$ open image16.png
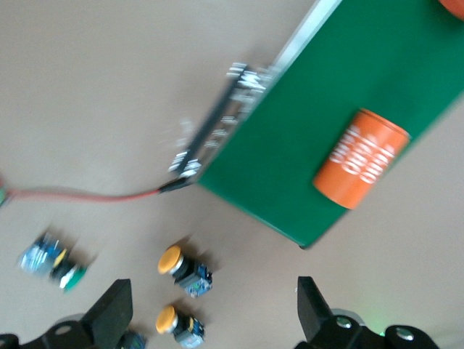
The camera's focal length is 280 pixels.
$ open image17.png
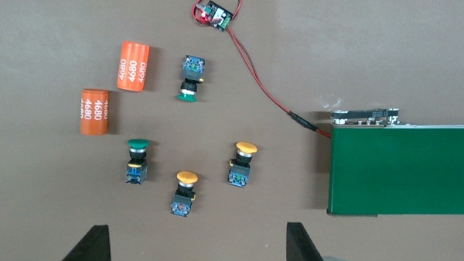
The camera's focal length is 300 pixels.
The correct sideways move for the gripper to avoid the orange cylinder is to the right.
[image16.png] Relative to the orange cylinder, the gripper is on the left.
